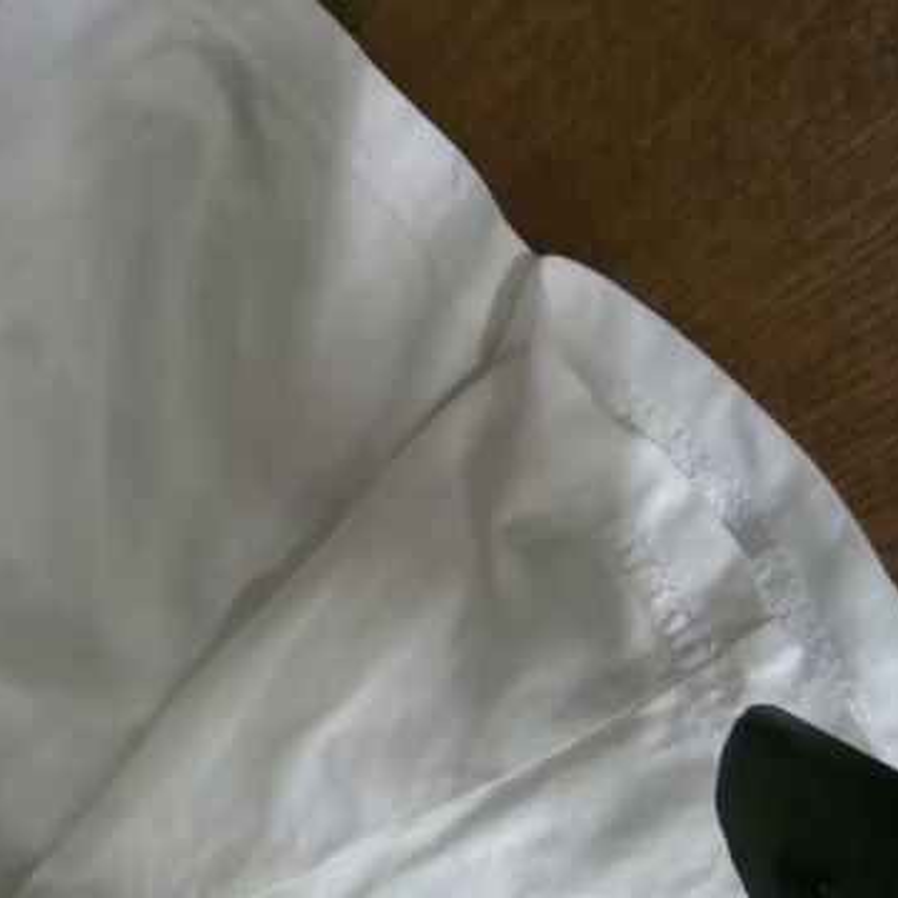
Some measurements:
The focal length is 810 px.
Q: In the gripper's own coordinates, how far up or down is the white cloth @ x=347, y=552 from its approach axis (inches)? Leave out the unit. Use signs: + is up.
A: -1.4
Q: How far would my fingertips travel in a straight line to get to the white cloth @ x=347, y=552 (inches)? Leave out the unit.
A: 4.1
